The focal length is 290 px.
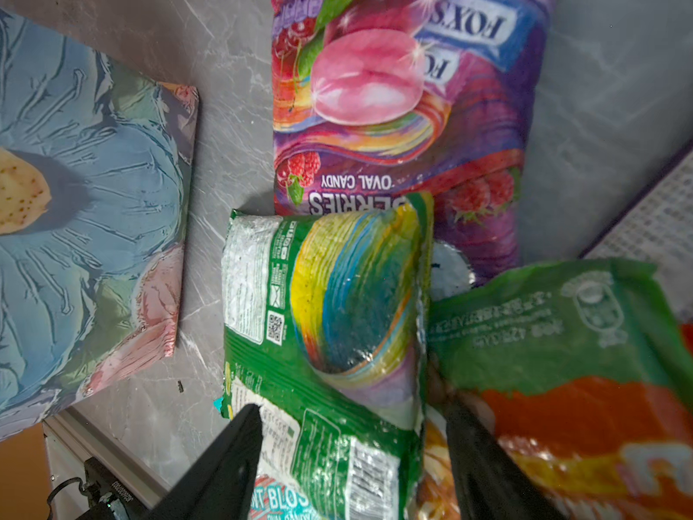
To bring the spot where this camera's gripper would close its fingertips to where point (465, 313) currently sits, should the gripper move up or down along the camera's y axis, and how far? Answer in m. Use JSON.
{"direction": "up", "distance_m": 0.031}

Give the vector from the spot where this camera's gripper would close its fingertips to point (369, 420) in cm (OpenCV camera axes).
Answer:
(0.7, 0.2, 0.3)

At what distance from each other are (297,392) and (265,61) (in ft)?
0.569

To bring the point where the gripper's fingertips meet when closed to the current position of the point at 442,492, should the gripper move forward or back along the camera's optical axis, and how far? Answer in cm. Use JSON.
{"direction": "forward", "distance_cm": 1.9}

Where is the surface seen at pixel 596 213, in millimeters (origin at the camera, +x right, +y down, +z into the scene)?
(92, -16, 105)

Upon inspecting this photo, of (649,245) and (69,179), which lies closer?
(649,245)

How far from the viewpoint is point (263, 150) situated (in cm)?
18.3

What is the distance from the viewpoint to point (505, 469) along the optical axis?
6.6 centimetres

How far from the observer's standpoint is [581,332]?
71 mm

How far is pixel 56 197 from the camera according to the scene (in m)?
0.151

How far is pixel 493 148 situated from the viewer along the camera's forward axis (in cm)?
9.3

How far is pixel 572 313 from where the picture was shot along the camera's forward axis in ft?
0.238

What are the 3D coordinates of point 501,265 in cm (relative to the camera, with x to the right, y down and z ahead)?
(5.4, 0.2, 10.1)

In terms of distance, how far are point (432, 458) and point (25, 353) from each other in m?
0.209

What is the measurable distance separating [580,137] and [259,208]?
16.8 cm

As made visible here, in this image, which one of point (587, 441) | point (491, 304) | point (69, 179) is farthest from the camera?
point (69, 179)

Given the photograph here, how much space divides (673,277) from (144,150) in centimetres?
25.0

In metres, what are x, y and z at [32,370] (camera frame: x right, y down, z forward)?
(-0.172, 0.057, 0.165)

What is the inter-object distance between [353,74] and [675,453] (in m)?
0.134

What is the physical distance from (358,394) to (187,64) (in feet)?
0.783

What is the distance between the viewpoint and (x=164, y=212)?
0.673 feet

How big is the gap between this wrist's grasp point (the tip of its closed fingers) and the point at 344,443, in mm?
16

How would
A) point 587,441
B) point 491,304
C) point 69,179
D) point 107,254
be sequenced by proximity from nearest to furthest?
1. point 587,441
2. point 491,304
3. point 69,179
4. point 107,254

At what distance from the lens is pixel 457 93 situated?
9.4cm

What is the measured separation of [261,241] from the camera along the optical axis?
0.435 feet

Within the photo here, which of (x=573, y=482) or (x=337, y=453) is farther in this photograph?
(x=337, y=453)

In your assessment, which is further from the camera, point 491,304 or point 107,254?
point 107,254
